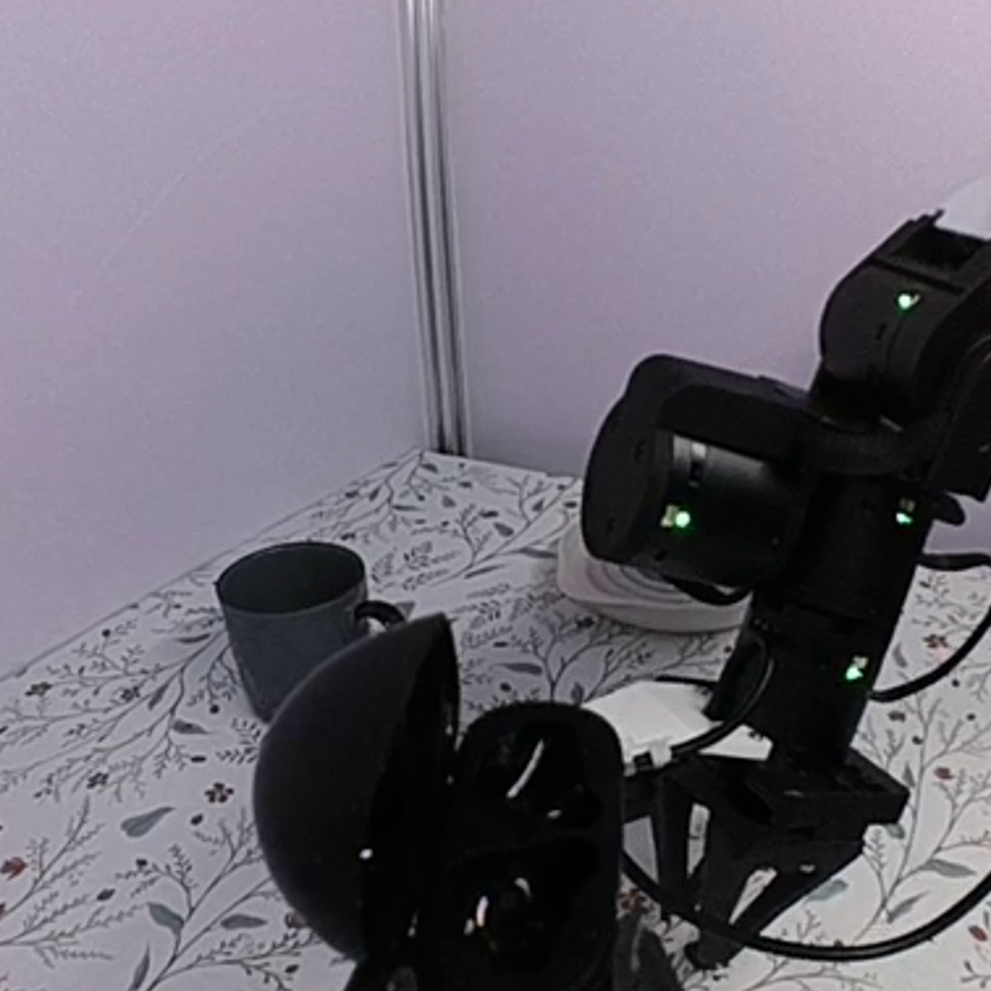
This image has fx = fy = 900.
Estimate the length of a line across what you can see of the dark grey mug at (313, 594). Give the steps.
Actual size ≈ 9.5 cm
Opposite edges: (235, 653), (361, 559)
Size in the image = √((361 - 235)² + (653 - 559)²) = 157 px
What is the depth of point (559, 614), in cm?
63.6
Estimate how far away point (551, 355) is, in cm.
89.0
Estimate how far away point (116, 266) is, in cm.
60.0
